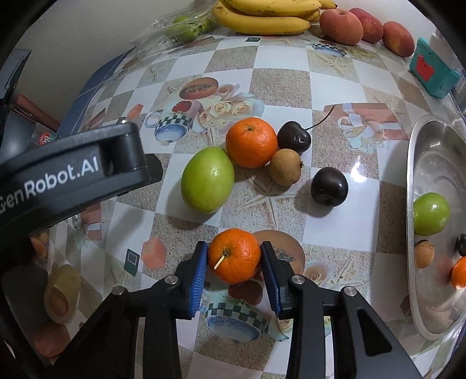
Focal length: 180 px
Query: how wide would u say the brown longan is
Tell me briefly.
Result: roughly 2.3 centimeters
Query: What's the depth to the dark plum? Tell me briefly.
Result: Roughly 10.9 centimeters.
